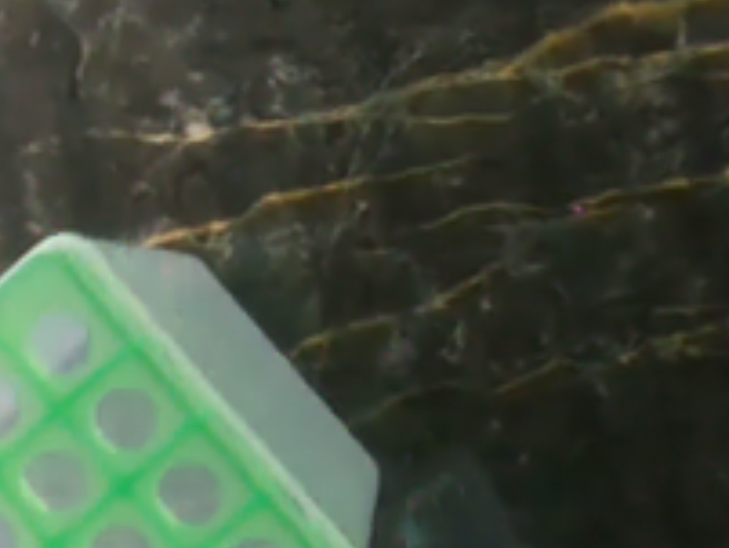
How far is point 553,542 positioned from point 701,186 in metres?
0.098

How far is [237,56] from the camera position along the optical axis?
42.2 cm

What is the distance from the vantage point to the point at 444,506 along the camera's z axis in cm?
42.0

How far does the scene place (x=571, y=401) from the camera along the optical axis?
41.7 centimetres

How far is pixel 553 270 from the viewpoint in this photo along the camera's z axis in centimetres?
41.6

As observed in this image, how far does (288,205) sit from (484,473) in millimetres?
85

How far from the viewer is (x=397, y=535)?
1.381 ft

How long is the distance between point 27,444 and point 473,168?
163 millimetres

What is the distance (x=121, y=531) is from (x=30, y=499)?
0.056ft

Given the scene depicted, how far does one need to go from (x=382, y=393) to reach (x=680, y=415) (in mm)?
76

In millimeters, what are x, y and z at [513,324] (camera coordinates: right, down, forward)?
(38, 13, 417)

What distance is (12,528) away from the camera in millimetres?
292

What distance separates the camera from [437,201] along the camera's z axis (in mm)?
418

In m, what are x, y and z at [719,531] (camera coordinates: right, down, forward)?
(0.090, 0.065, 0.414)

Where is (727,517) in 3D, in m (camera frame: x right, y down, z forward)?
(0.092, 0.062, 0.414)

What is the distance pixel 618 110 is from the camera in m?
0.414

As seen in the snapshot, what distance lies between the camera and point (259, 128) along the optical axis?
421mm

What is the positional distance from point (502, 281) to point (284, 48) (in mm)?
82
